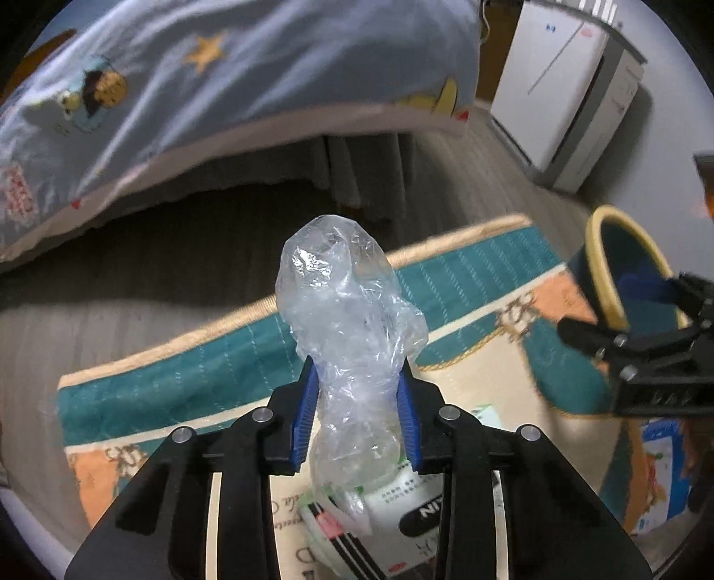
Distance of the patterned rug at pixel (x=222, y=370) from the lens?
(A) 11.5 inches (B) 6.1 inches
B
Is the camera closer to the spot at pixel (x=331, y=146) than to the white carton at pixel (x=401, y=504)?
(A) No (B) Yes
A
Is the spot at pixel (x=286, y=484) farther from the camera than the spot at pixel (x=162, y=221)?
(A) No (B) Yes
A
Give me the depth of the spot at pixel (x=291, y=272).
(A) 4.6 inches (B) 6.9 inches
A
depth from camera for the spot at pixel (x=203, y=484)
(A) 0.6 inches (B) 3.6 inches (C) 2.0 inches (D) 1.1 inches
C
